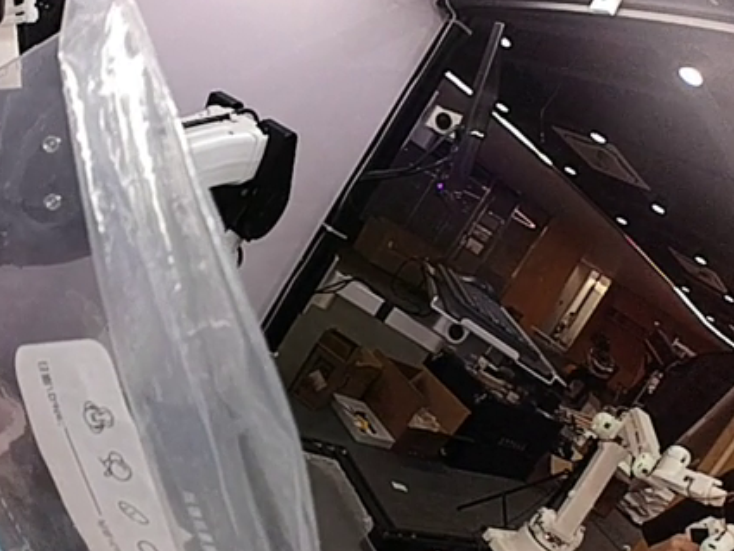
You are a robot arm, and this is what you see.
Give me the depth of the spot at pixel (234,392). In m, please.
0.087 metres
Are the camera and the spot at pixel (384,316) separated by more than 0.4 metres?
yes
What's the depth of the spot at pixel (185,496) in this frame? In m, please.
0.086 metres
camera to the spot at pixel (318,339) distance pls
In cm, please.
337.0 centimetres
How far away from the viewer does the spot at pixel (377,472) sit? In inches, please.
115.6 inches
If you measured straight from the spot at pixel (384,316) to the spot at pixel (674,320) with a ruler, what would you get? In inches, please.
192.5 inches
